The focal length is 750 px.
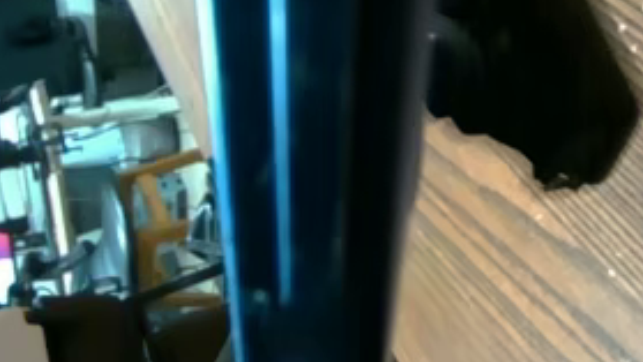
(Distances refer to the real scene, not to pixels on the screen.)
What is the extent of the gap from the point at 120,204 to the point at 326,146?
2.18 metres

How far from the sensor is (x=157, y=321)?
44.6 centimetres

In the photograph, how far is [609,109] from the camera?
7.9 centimetres

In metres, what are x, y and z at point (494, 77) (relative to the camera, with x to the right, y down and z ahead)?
(0.021, -0.013, 0.089)

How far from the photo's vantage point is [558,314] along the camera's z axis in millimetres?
250

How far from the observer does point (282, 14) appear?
0.04 m

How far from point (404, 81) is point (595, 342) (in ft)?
0.69

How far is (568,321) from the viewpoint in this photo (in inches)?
9.67

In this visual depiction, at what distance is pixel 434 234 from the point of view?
12.31 inches

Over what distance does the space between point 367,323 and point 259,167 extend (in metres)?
0.02

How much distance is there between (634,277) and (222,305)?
291mm

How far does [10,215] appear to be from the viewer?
104.78 inches

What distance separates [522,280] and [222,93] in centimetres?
23.2

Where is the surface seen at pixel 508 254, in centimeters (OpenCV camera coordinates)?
(6.6, 2.6, 26.9)

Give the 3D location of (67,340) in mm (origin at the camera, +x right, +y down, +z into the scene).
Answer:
(-132, 82, 404)

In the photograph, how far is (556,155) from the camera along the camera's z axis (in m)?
0.08

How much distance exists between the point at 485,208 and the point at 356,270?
0.23 metres

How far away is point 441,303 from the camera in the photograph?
320 millimetres
